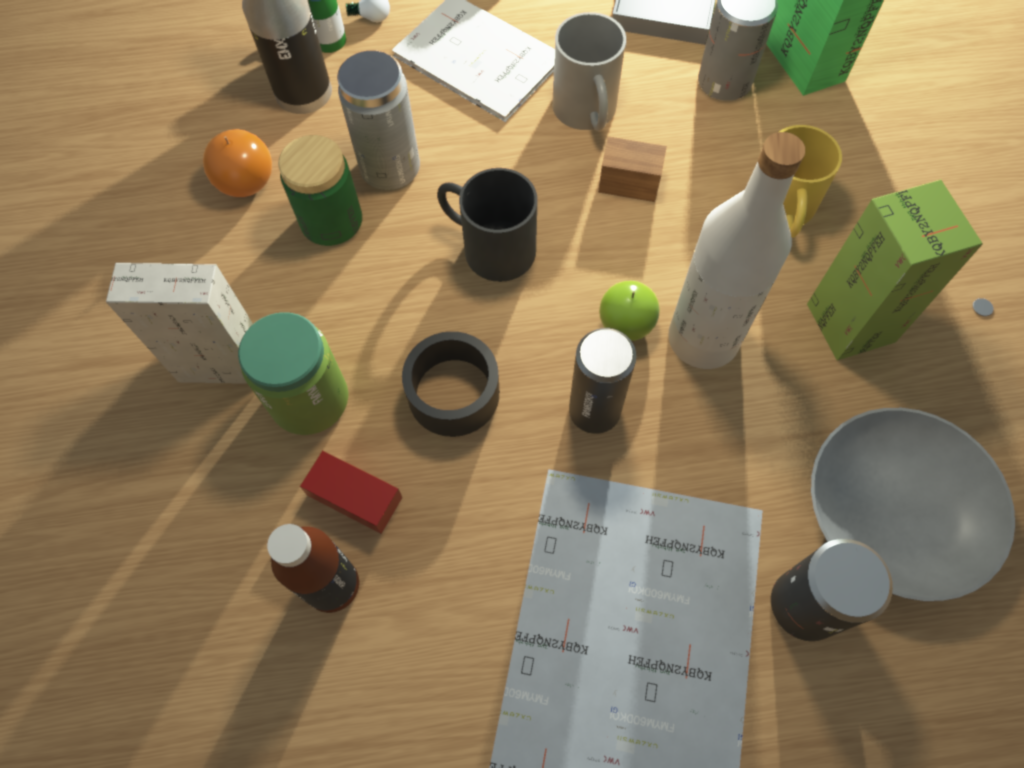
camera to the bulb at column 369, row 9 distance pls
42 inches

Farther one, the box at column 892, row 268 or point column 842, row 201?
point column 842, row 201

Compute the depth of point column 286, row 199 in camera coordinates.
38 inches

Compute the depth of the can at column 832, row 591 in camera coordinates.
26 inches

the depth at point column 162, row 435?
34 inches

Quick one: how much further out is point column 61, row 401 than point column 1013, row 740?
6 inches

What's the range from the camera to point column 377, row 134?
35 inches

Please estimate how far the bulb at column 369, row 9 lies from point column 842, row 201.
24 inches

